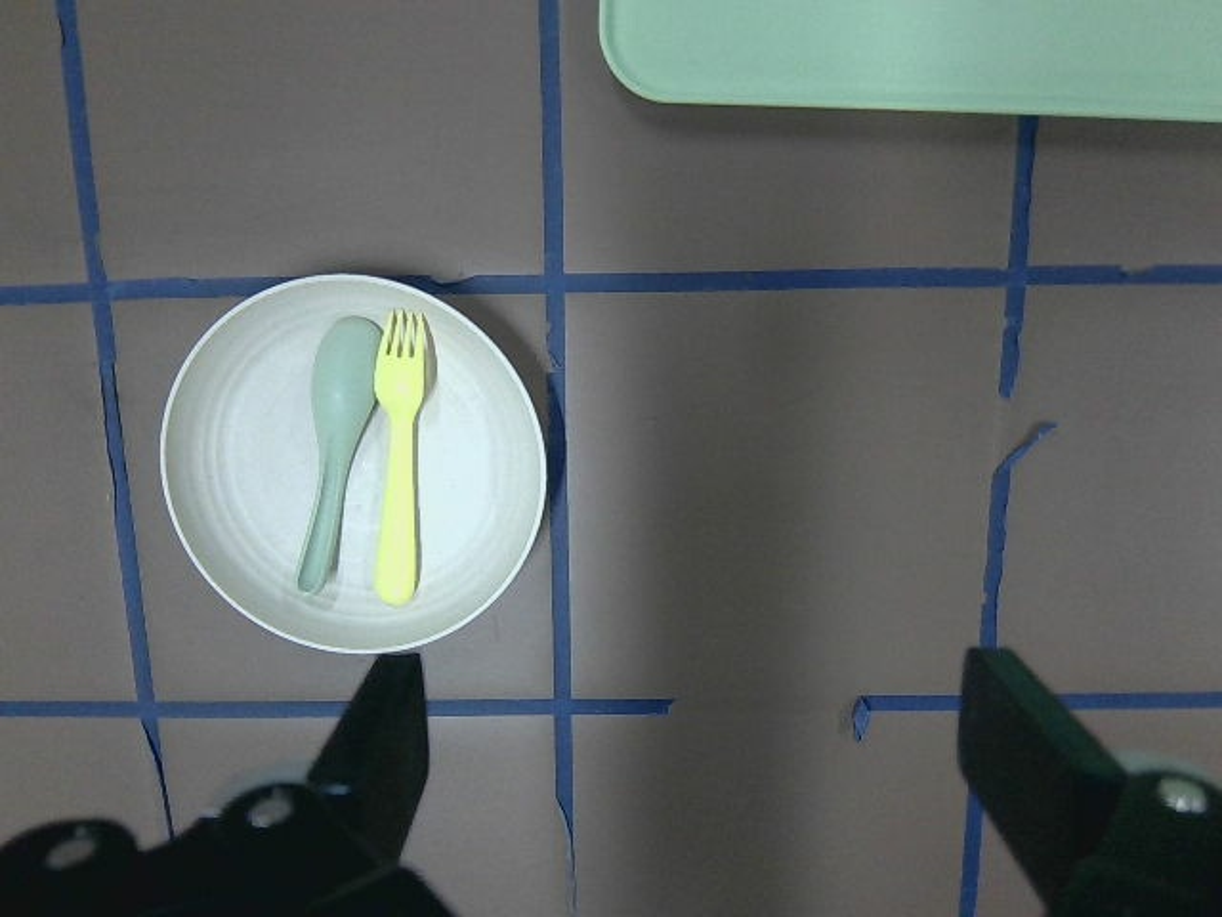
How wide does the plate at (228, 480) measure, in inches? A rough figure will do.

8

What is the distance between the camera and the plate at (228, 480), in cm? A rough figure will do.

49

